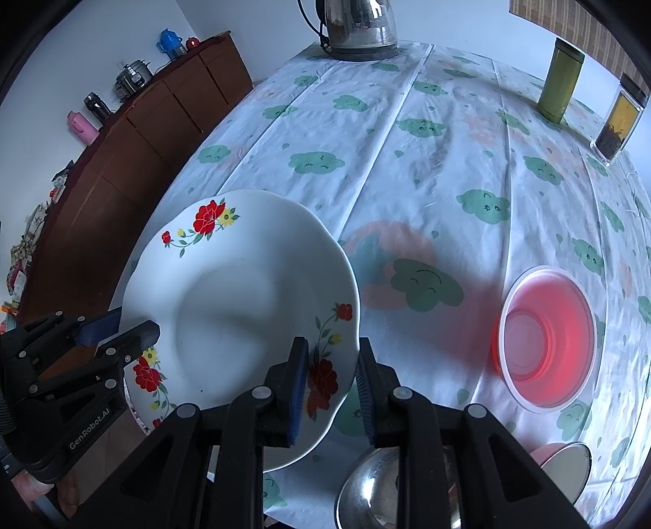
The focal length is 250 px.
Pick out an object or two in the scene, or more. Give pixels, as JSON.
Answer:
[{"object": "red plastic bowl", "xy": [549, 337]}]

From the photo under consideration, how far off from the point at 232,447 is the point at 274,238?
119mm

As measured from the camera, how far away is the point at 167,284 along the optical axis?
15.7cm

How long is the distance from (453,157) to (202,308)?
306mm

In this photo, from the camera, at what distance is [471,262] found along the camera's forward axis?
0.206 metres

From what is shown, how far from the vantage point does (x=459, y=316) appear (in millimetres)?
194

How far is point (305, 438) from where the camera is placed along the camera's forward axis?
100 millimetres

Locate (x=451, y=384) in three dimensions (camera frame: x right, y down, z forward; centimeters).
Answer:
(10.2, 8.6, 17.7)

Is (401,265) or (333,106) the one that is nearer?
(401,265)

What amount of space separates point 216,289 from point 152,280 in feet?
0.182

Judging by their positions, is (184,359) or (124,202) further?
(124,202)

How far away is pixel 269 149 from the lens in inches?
12.16

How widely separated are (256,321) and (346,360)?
6.6 cm

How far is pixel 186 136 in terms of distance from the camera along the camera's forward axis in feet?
4.984

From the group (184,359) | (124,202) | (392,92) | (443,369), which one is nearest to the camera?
(184,359)

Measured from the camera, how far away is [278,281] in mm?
148

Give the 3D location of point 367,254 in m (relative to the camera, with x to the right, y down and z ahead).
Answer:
(0.036, -0.024, 0.229)

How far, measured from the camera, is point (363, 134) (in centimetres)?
28.6
